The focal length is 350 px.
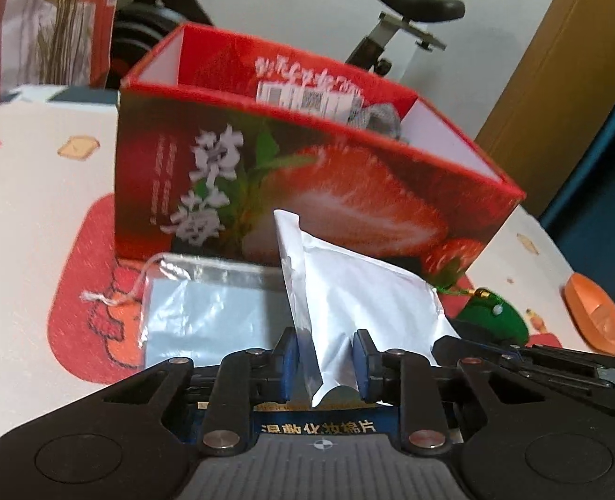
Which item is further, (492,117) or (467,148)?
(492,117)

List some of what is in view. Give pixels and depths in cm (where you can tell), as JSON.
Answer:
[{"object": "white drawstring pouch", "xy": [354, 293]}, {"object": "clear drawstring bag", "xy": [200, 307]}, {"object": "orange dish", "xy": [595, 317], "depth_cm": 36.2}, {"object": "dark blue cotton-pad packet", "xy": [317, 427]}, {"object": "red strawberry box", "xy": [312, 181], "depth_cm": 21.2}, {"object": "patterned tablecloth", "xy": [27, 200], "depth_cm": 22.6}]

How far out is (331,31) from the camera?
1.006 m

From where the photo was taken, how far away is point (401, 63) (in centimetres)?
110.7

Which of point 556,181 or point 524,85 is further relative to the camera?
point 556,181

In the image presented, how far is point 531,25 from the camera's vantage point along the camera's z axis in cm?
56.2

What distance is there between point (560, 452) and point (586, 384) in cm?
12.9

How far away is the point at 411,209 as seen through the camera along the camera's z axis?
242 millimetres

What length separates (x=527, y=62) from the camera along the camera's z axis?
57.7 cm

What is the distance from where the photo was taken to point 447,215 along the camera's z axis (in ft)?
0.828

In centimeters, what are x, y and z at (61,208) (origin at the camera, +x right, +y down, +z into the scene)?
(-20.5, -3.5, 23.6)

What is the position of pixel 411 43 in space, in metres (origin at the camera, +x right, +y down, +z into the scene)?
(0.362, -0.744, 1.055)

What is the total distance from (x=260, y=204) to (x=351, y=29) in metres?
1.082

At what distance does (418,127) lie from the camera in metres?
0.398

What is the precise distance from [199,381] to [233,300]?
0.355 feet

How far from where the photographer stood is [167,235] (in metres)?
0.221

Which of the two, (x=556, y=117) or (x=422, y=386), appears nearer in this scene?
(x=422, y=386)

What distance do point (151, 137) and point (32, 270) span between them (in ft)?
0.434
